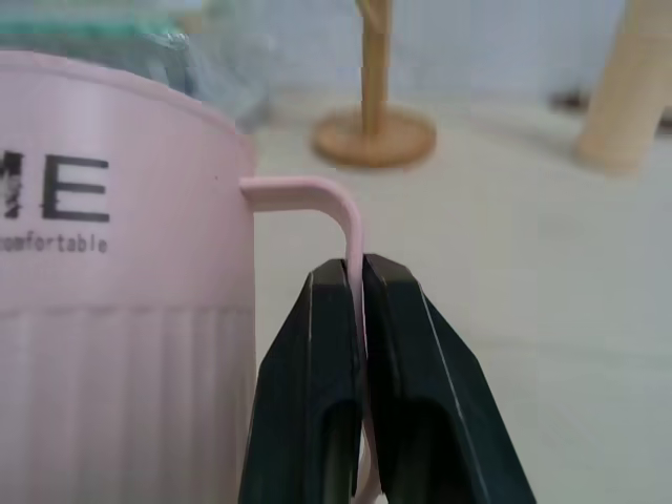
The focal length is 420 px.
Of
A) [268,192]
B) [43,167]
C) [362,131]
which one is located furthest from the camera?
[362,131]

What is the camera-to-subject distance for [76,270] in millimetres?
67

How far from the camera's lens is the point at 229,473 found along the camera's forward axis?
0.079 metres

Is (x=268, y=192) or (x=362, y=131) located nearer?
(x=268, y=192)

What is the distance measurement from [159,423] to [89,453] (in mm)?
11

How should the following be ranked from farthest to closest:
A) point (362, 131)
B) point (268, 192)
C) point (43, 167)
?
point (362, 131) → point (268, 192) → point (43, 167)

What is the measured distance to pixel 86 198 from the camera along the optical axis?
69 millimetres

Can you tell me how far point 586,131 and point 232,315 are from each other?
1.589 ft

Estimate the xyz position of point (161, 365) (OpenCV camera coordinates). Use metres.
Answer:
(-0.029, 0.020, 0.072)

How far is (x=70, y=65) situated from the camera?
6.9 centimetres

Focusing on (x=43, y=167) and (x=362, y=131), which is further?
(x=362, y=131)

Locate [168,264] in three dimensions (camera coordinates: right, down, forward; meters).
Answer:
(-0.029, 0.002, 0.075)

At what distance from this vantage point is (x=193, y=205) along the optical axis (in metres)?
0.082

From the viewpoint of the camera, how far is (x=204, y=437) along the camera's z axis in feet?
0.246

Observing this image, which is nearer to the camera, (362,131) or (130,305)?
(130,305)

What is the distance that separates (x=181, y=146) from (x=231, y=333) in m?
0.039

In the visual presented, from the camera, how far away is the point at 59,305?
6.6cm

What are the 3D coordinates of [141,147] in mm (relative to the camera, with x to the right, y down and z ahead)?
(-34, -19, 75)

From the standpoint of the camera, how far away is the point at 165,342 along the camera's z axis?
2.87 inches

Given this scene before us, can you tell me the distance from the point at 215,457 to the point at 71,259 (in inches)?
1.71

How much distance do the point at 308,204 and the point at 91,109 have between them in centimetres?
4.7

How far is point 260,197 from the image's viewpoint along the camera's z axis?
3.82 inches
